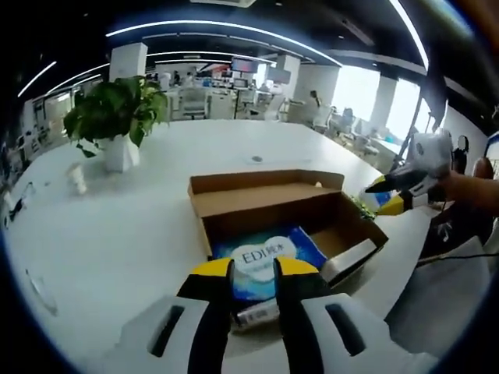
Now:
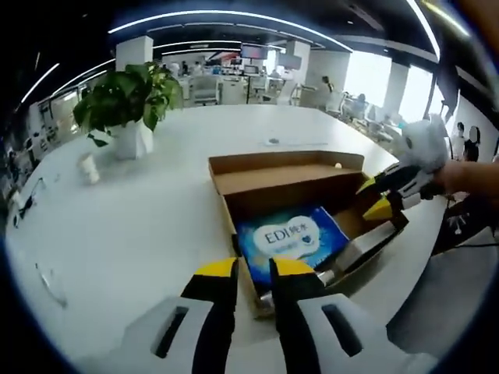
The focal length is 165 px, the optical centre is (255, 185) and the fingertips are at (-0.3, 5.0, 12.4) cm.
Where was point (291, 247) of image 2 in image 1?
[267, 267]
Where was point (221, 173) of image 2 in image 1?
[200, 192]
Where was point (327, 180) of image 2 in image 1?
[306, 200]
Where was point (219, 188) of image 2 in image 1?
[198, 209]
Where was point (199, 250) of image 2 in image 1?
[177, 267]
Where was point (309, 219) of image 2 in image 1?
[286, 239]
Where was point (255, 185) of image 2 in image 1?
[234, 206]
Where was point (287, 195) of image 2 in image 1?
[265, 216]
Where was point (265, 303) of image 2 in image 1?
[241, 319]
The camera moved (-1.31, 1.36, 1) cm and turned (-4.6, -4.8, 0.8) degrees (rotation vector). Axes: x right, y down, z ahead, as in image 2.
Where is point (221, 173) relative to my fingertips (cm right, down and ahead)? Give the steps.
In image 1: (200, 192)
Lens distortion: small
Corrected for the turn = (200, 192) rotated by (4.6, 4.8, -0.8) degrees = (215, 179)
Parallax in x = 215 - 221 = -6 px, too small to triangulate
Estimated depth ≈ 35.2 cm
Right of the camera ≈ -7.5 cm
Down from the camera ≈ -2.7 cm
Offset = (right, down, depth) - fingertips = (-7.5, -2.7, 35.2) - (-0.3, 5.0, 12.4) = (-7.2, -7.7, 22.8) cm
Between the fingers? no
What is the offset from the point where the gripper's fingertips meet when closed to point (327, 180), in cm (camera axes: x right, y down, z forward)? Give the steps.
In image 1: (306, 200)
Lens distortion: small
Corrected for the turn = (306, 200) rotated by (4.6, 4.8, -0.8) degrees = (321, 186)
Parallax in x = 321 - 327 = -6 px, too small to triangulate
Estimated depth ≈ 27.0 cm
Right of the camera ≈ 12.7 cm
Down from the camera ≈ -0.9 cm
Offset = (right, down, depth) - fingertips = (12.7, -0.9, 27.0) - (-0.3, 5.0, 12.4) = (13.0, -5.9, 14.6) cm
Between the fingers? no
